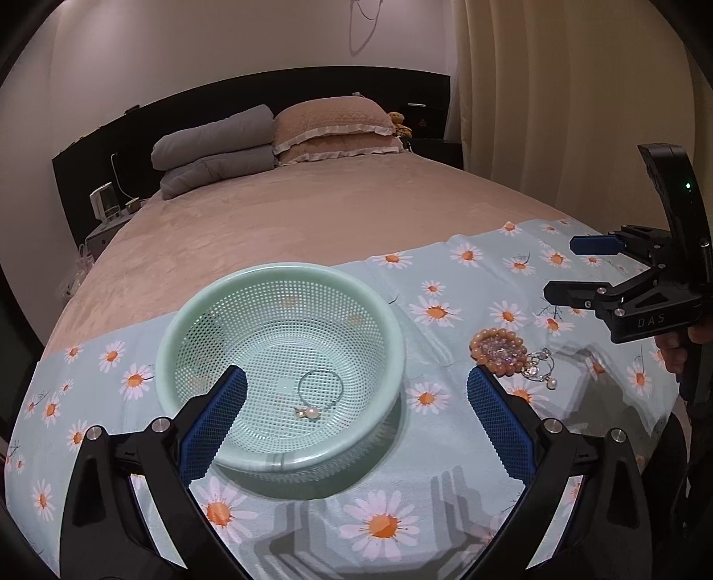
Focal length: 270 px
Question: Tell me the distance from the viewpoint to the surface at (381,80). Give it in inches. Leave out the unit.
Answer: 57.4

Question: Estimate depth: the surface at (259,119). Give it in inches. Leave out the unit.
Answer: 42.7

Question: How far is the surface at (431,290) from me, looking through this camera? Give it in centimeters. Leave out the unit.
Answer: 38.0

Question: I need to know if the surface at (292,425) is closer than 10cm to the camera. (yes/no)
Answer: No

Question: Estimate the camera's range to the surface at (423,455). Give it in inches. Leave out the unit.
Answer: 7.7

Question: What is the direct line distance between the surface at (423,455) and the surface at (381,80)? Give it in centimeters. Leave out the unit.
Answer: 201.6

